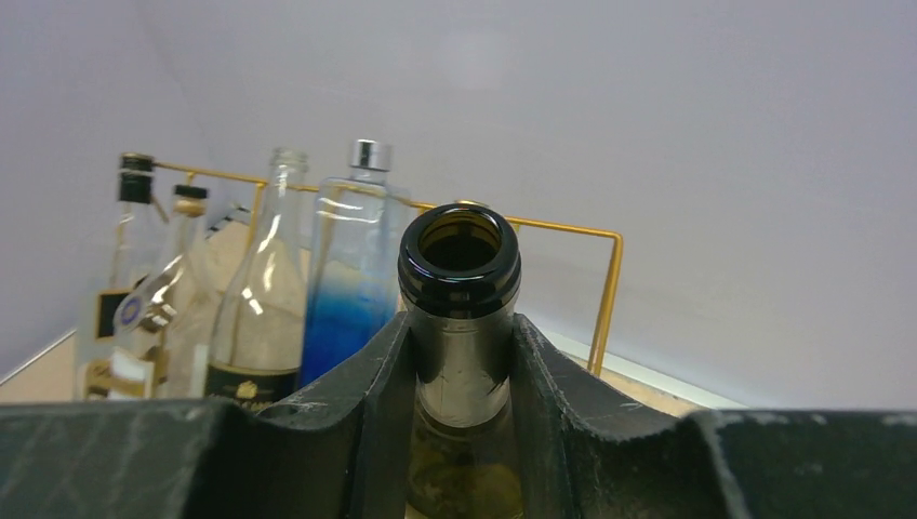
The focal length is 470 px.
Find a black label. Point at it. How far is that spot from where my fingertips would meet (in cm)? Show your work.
Where the fingertips would meet: pixel (461, 349), depth ≈ 14.8 cm
Black label: pixel (113, 296), depth ≈ 44.6 cm
Ahead = object depth − fingertip depth = 44.6 − 14.8 = 29.8 cm
Right of the fingertips ≈ -33.9 cm
Down from the fingertips ≈ 0.4 cm
Distance = √(ahead² + right² + down²) = √(29.8² + (-33.9)² + 0.4²) = 45.1 cm
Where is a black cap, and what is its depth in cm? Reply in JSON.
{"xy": [189, 191], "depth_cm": 42.3}
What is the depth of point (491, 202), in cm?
51.1
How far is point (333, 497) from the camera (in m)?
0.069
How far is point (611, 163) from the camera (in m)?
0.412
